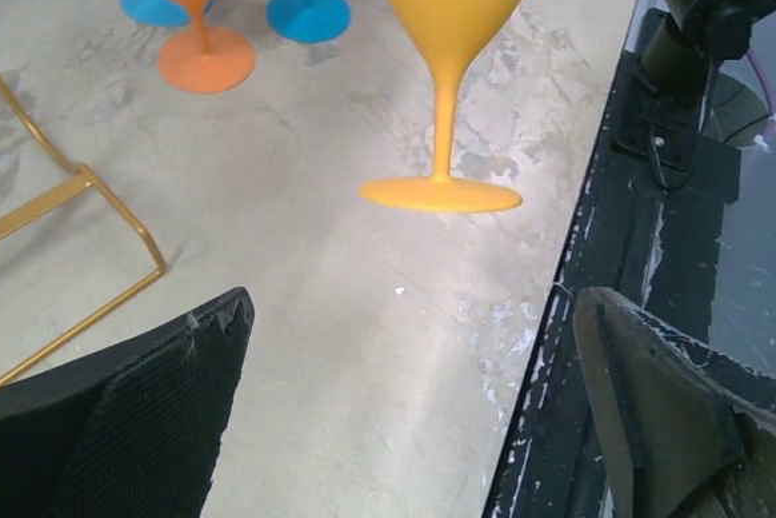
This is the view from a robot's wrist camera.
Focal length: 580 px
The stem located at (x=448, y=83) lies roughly 5.0 inches from the fingertips.
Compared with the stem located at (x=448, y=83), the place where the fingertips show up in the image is lower.
